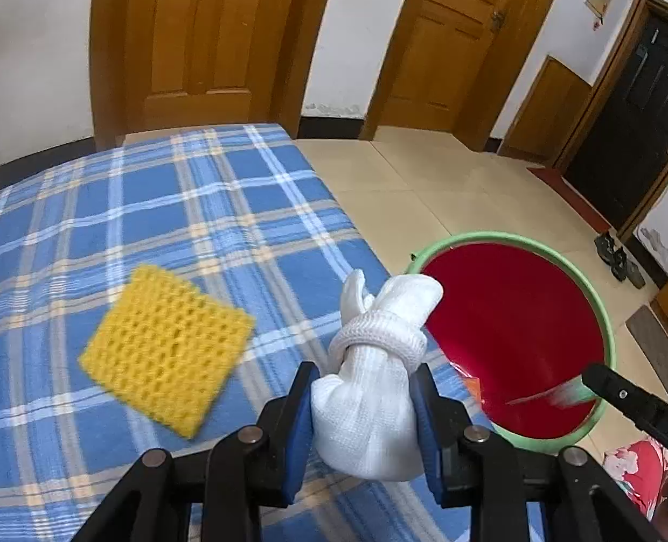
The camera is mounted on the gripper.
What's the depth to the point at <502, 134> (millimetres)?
2018
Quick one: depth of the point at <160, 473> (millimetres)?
60
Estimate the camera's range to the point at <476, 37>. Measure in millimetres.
1566
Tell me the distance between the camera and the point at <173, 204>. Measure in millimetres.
242
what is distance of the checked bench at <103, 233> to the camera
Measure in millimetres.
209
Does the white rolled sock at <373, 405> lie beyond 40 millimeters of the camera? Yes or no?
yes
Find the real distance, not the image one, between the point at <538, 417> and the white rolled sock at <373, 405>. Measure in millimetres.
340
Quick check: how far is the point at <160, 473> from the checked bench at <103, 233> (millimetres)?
216
